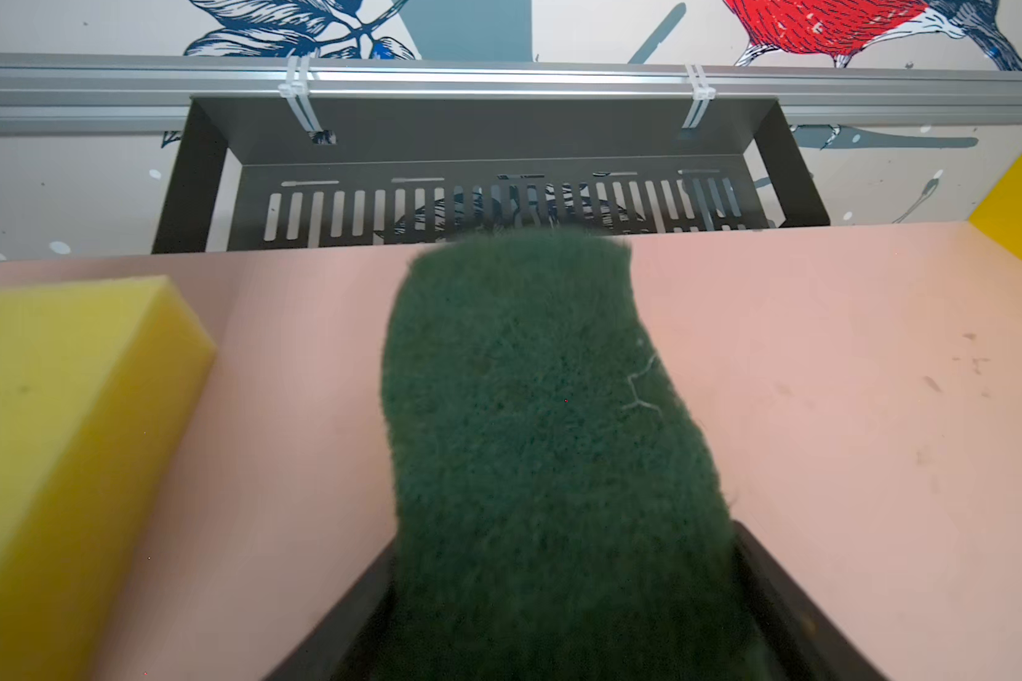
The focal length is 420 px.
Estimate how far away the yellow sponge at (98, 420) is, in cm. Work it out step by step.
True span ~ 8.0 cm
Endpoints: (98, 282), (98, 641)
Apparent span = 641 - 282 = 359 px
Distance from the camera = focal length * true span / apparent span = 420 * 8.0 / 359 = 9.4 cm
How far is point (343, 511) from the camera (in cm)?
10.6
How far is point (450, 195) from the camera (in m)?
0.313
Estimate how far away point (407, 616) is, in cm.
7.7
